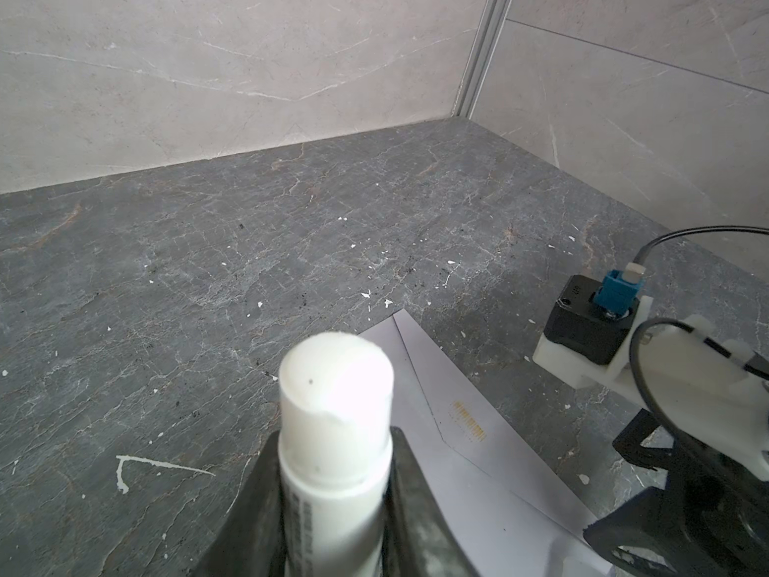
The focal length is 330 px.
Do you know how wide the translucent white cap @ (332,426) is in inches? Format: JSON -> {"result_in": 0.8}
